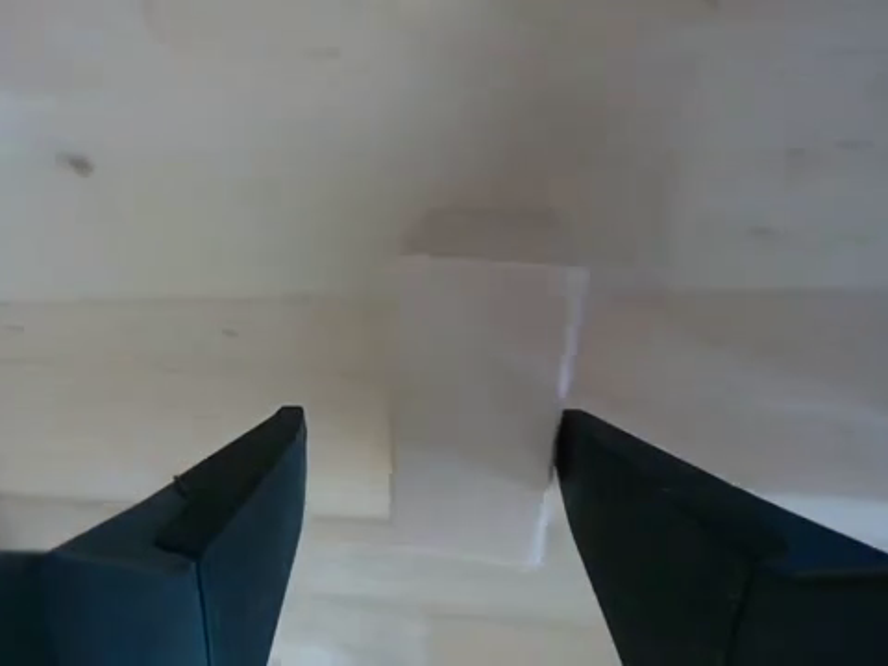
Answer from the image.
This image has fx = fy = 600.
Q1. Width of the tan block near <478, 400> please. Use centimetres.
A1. Around 2.9 centimetres.

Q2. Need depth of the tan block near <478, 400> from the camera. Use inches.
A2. Around 4.1 inches.

